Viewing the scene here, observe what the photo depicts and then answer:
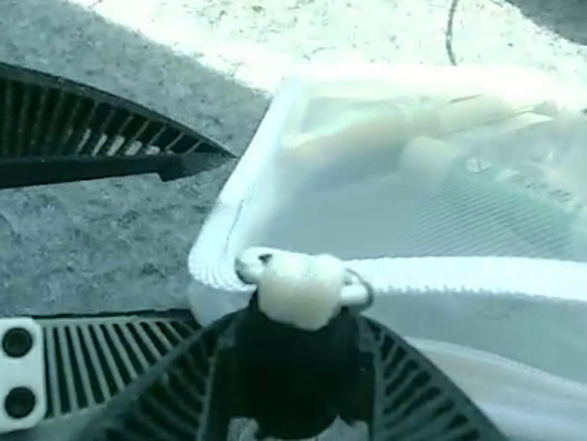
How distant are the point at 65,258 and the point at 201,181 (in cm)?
6.5

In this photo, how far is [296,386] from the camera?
111 mm

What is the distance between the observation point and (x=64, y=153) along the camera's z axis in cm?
14.5

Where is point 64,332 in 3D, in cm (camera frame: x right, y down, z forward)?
(-4.5, 2.2, 13.5)

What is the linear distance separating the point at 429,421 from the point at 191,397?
34 millimetres

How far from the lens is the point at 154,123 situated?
0.156 m

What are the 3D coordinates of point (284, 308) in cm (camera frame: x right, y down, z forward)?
(-0.1, 1.4, 10.3)

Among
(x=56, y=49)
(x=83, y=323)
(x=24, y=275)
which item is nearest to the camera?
(x=83, y=323)

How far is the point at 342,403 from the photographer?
0.115 metres

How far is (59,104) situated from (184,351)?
6.7 cm

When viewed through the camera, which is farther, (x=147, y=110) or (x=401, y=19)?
(x=401, y=19)

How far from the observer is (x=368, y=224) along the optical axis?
23.4cm

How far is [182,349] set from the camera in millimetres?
107

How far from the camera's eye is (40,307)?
0.885 feet

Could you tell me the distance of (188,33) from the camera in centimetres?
34.4

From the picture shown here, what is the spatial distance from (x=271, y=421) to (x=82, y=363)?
42 millimetres

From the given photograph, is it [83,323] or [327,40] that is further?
[327,40]

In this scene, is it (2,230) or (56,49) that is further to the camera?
(56,49)

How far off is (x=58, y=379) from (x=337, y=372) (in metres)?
0.056

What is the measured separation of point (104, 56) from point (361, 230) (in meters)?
0.176

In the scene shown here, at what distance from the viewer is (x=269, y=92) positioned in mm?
325

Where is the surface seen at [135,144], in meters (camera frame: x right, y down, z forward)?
(-0.036, -0.017, 0.154)

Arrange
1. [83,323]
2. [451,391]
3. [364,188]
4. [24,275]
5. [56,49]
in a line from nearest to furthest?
[451,391] → [83,323] → [364,188] → [24,275] → [56,49]
